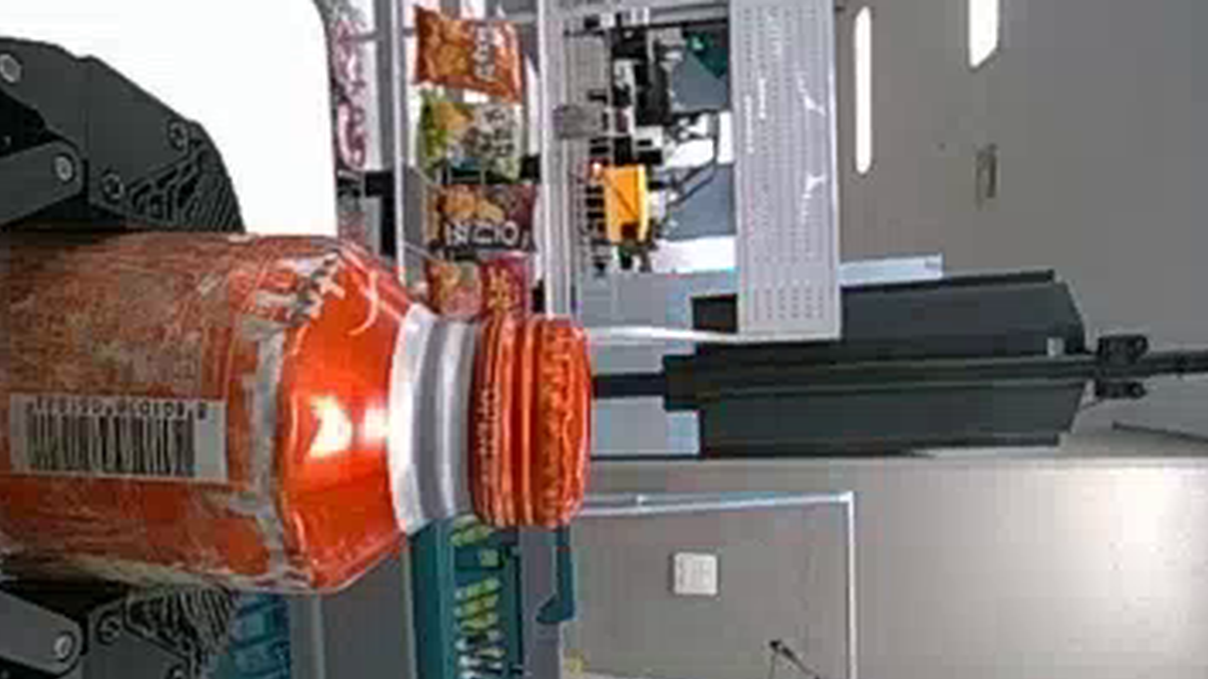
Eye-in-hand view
The barcode located at 80,435 has a depth from the camera of 12 cm.
Looking through the camera, the orange bottle located at 196,407 is about 11 cm away.
